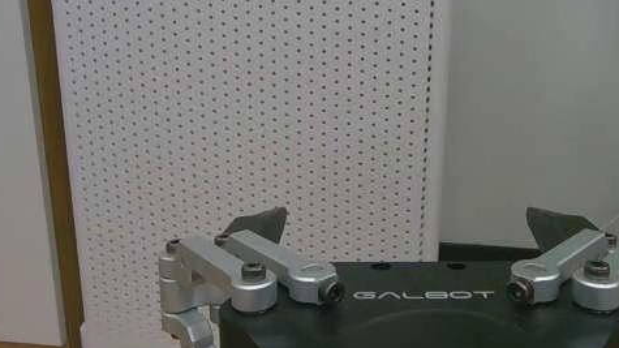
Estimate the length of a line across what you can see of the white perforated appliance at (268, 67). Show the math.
True size ≈ 53.6 cm
Endpoints: (60, 67), (443, 67)
Size in the image = 443 - 60 = 383 px
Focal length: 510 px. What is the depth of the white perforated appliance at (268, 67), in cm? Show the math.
Depth = focal length × true size / size in the image = 510 × 53.6 / 383 = 71.4 cm
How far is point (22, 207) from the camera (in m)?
0.80
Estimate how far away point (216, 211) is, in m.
0.74
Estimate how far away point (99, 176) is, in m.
0.75
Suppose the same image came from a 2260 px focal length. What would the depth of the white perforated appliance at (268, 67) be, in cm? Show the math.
Depth = focal length × true size / size in the image = 2260 × 53.6 / 383 = 316.3 cm
